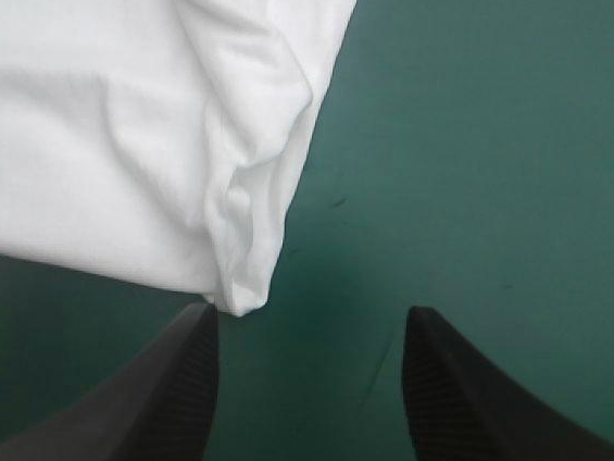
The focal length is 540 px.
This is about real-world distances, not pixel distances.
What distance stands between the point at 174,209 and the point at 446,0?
0.540 feet

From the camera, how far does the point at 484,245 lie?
0.253 metres

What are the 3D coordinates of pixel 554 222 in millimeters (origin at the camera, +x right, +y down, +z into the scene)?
(116, -4, 253)

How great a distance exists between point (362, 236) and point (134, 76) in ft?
0.423

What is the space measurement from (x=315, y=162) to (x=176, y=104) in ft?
0.228

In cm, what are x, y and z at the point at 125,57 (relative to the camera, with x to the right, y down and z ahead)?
(-8.4, -8.1, 24.7)

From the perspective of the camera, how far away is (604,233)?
253mm

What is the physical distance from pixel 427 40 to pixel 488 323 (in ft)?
0.449

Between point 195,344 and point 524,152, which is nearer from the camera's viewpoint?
point 195,344

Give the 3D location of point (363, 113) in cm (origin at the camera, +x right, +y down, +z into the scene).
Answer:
(2.7, -5.6, 25.5)

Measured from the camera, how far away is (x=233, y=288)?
23.7cm

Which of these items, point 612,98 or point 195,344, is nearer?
point 195,344

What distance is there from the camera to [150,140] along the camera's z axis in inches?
9.55

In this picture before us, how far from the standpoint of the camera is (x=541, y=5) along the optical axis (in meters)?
0.259

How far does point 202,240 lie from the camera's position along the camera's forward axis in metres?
0.245

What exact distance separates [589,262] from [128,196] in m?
0.214

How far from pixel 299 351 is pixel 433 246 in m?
0.079

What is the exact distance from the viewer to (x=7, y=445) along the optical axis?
0.225ft

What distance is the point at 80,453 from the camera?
0.219ft

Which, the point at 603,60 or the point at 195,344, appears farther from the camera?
the point at 603,60

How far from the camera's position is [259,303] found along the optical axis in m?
0.242
